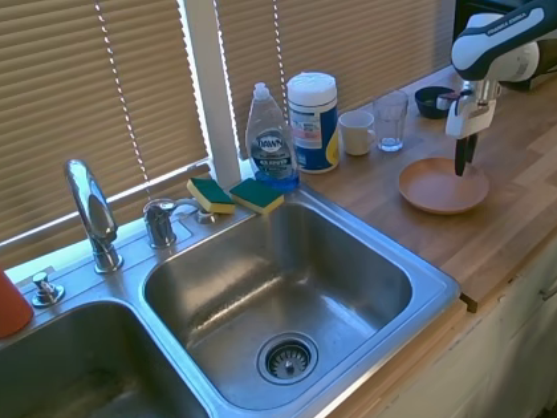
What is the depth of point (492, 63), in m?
0.969
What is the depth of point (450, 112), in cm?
108.8
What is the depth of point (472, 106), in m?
1.110
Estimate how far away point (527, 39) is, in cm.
89.0
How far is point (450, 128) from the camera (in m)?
1.090
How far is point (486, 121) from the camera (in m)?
1.205
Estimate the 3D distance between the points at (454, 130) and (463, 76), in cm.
12.9
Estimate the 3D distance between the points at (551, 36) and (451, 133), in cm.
29.2
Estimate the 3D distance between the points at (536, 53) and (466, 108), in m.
0.169
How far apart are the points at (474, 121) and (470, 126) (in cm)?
2.2
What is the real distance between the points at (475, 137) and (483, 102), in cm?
9.2
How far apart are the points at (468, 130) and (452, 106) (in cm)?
7.1
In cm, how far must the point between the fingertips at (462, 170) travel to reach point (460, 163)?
3.8
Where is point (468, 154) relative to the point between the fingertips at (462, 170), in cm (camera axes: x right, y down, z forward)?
1.6, -3.6, 0.5
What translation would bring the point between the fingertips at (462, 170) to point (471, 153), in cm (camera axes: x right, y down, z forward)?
2.1, -3.9, 0.1
